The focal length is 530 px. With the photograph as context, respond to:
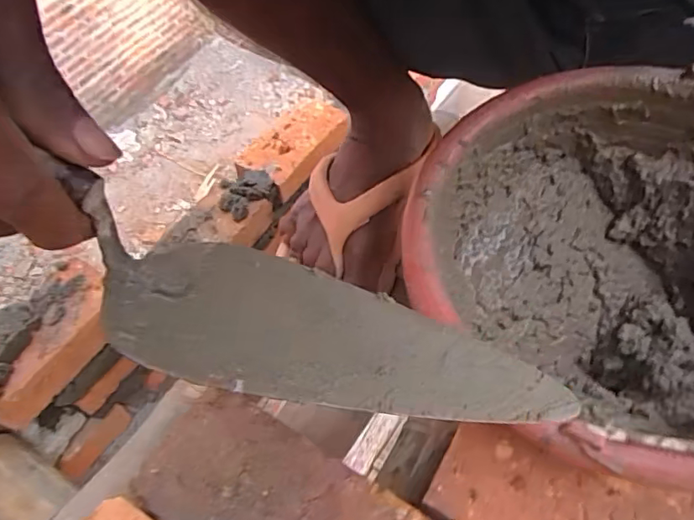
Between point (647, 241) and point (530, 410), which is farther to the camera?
point (647, 241)

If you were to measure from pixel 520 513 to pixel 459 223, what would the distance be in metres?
0.175

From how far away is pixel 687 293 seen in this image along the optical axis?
0.370 meters

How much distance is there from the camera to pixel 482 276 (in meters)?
0.342

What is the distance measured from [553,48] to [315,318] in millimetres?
297

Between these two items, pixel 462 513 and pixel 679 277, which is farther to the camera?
pixel 679 277

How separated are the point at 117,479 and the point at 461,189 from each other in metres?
0.320

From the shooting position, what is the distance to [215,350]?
0.188m

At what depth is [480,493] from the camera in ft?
0.940

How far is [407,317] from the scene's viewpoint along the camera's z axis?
0.735 feet

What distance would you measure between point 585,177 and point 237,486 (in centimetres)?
30.8

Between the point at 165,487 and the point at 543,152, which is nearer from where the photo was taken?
the point at 165,487

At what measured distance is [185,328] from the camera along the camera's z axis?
7.64 inches

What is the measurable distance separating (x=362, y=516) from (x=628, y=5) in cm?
35.2

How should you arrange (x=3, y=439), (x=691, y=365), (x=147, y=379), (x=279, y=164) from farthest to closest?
(x=279, y=164), (x=147, y=379), (x=3, y=439), (x=691, y=365)

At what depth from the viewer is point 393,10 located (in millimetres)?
346

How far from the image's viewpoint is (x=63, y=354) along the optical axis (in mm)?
469

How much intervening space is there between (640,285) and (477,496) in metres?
0.193

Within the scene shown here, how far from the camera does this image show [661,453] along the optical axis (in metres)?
0.233

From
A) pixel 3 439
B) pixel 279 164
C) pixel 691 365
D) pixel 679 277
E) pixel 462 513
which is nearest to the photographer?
pixel 462 513

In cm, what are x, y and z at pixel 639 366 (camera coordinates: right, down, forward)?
(18.3, 6.9, 33.6)

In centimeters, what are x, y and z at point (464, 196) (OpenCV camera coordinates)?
(7.5, -3.9, 34.7)

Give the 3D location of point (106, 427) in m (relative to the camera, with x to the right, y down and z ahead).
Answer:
(-0.269, 0.188, 0.573)
